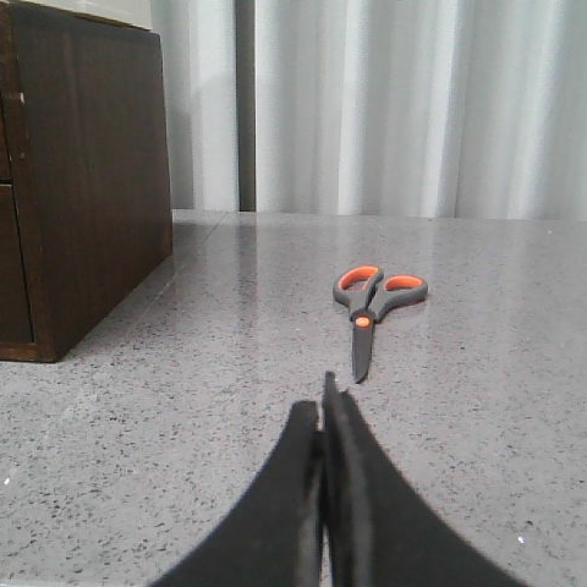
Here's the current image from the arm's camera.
**Which way should the end effector shift to line up with the scissors @ (369, 310), left or right?
(A) left (B) right**
(B)

**Along the approach axis, how far is the scissors @ (369, 310) ahead of the jaws?
(A) 17.1 centimetres (B) 32.8 centimetres**
(B)

